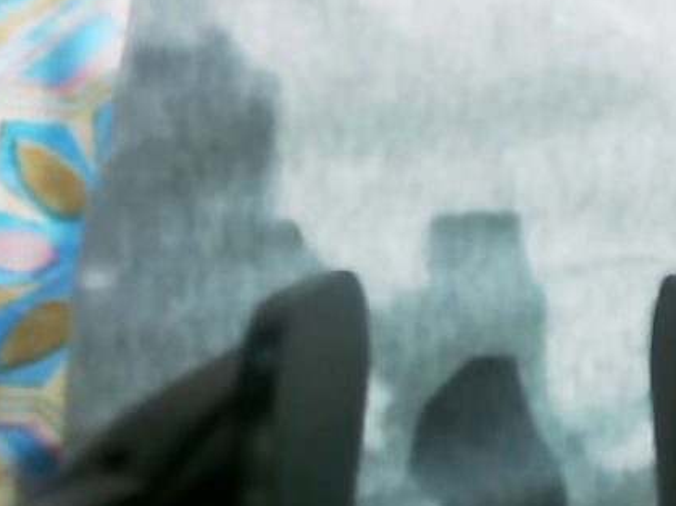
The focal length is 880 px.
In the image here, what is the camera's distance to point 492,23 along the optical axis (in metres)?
0.212

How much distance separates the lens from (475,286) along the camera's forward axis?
8.04 inches

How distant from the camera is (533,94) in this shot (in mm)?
211

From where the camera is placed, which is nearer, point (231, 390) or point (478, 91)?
point (231, 390)

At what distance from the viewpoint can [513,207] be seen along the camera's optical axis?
208 mm

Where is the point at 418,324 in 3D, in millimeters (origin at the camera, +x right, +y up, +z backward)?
(19, -16, -202)

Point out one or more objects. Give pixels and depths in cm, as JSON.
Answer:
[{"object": "T-shirt", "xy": [541, 118], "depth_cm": 21.0}]

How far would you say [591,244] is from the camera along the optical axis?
0.681ft

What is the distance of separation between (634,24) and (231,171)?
0.336ft

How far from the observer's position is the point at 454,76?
210 mm

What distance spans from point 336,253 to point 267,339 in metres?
0.110

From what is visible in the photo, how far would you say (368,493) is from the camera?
0.194 m

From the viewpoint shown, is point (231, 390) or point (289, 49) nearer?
point (231, 390)

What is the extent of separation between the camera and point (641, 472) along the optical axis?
0.639 ft

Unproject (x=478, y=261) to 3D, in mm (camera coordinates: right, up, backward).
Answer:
(33, -2, -205)

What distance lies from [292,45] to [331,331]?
0.371 feet

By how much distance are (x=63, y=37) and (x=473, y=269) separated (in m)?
0.097
